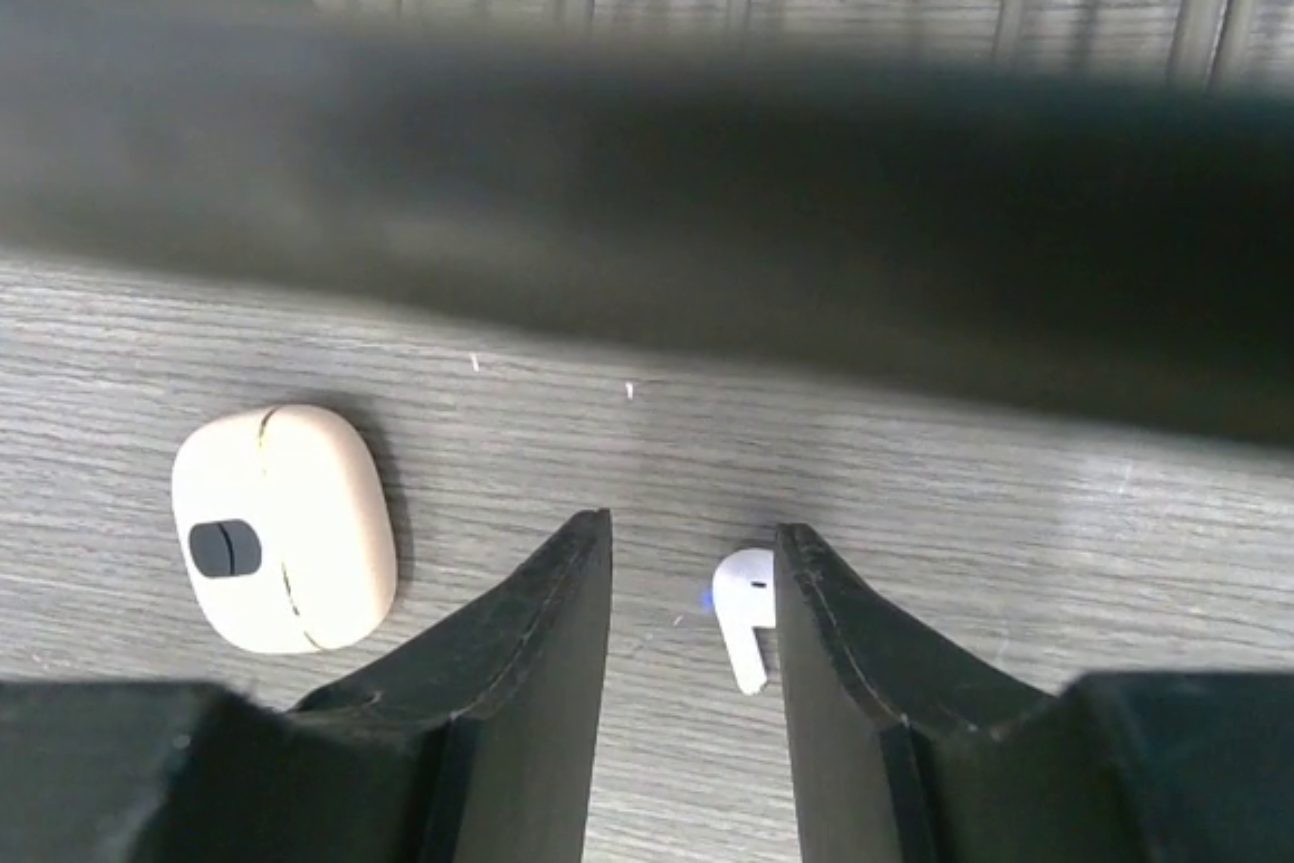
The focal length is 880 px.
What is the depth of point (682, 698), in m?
0.188
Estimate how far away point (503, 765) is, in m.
0.071
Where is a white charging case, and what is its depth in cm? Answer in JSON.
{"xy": [280, 501], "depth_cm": 17.5}
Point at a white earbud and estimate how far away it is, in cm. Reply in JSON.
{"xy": [745, 611], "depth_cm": 17.2}
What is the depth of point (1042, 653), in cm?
17.0
